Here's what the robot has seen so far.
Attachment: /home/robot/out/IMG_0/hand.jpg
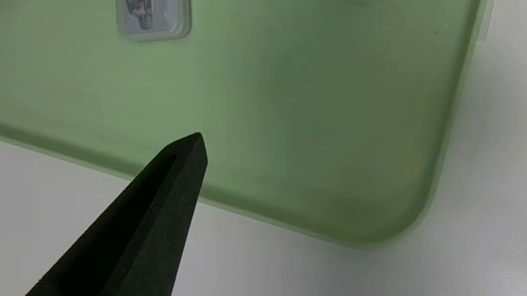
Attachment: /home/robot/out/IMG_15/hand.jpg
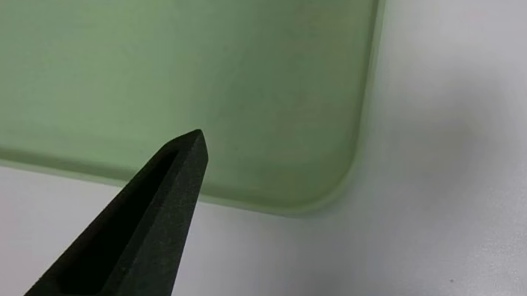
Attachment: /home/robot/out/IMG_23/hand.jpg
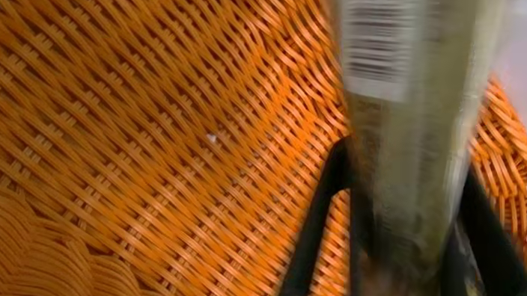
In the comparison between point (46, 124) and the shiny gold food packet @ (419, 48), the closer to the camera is the shiny gold food packet @ (419, 48).
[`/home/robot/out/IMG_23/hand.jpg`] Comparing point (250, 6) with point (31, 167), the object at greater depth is point (250, 6).
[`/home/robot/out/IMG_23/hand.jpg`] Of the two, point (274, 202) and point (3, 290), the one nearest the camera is point (3, 290).
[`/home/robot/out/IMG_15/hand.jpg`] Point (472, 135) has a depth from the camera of 8 inches.
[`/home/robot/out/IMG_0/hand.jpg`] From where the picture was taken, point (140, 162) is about 11 inches away.
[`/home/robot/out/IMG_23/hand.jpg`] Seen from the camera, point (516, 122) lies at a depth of 9 inches.
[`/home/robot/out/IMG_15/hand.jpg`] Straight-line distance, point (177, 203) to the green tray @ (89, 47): 7 inches.
